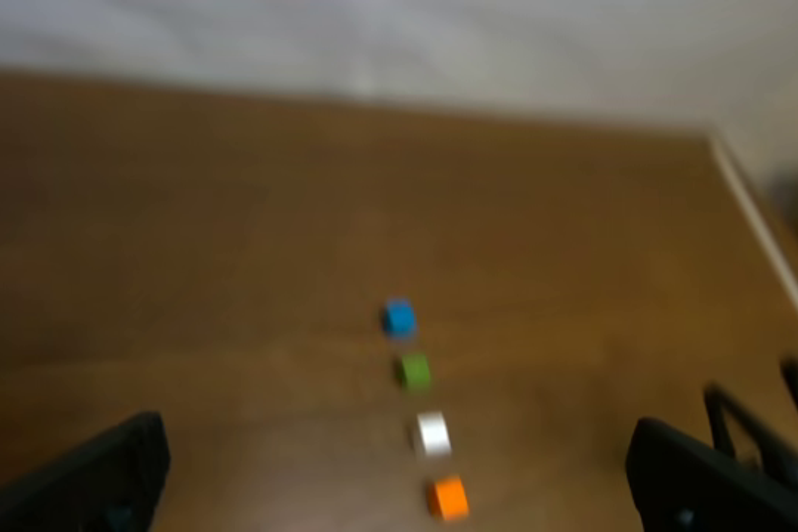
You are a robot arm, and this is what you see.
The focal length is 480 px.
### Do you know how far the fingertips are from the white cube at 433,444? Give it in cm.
39.6 centimeters

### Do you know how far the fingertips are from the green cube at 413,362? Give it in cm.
40.0 centimeters

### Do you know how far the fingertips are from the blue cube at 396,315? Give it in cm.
42.2 centimeters

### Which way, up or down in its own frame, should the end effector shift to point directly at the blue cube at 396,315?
down

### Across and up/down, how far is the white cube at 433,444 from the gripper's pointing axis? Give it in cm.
2.4 centimeters to the right; 28.9 centimeters down

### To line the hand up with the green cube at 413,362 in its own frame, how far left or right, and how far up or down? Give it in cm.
0.1 centimeters to the right; 23.3 centimeters down

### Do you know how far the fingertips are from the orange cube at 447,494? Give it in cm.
38.4 centimeters

